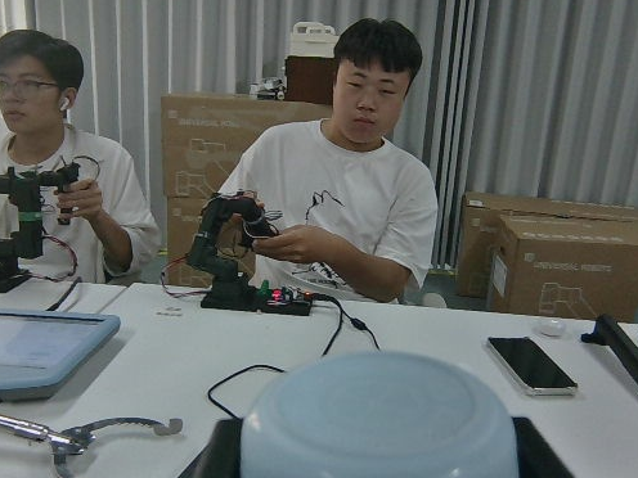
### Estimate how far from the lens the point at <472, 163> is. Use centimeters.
328.8 cm

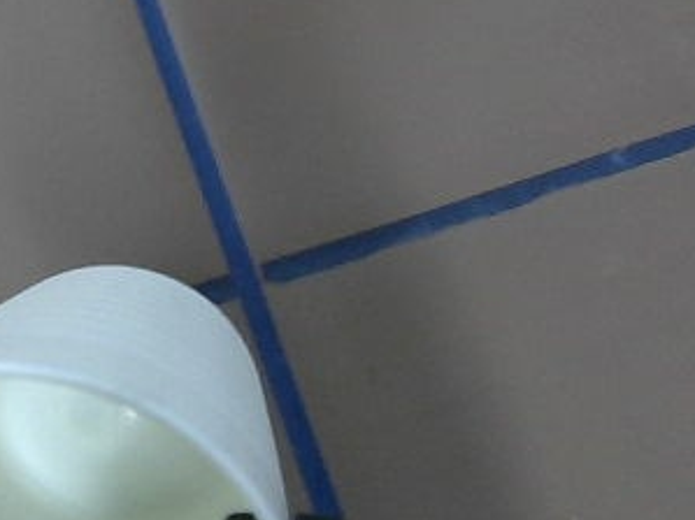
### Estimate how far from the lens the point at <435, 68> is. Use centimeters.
46.6 cm

